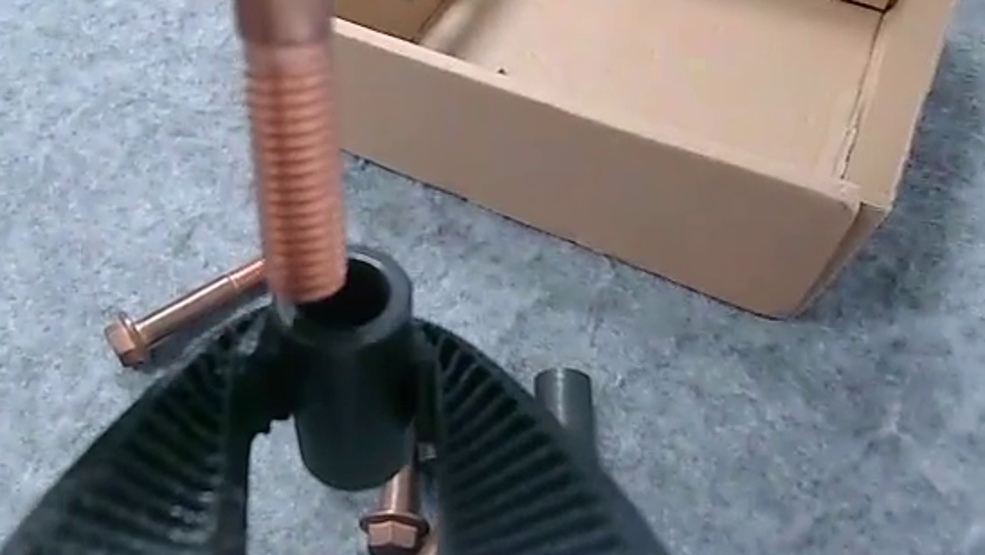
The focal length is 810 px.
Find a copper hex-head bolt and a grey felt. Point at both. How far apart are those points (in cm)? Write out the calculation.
Copper hex-head bolt: pixel (395, 527), depth ≈ 22.7 cm
Grey felt: pixel (42, 148), depth ≈ 35.2 cm
Difference across the image ≈ 19.2 cm
Depth difference = 35.2 − 22.7 = 12.5 cm
Straight-line distance = √(difference across the image² + depth difference²) = √(19.2² + 12.5²) = 22.9 cm
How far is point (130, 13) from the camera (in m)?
0.40
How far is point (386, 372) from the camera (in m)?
0.12
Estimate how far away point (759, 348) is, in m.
0.27
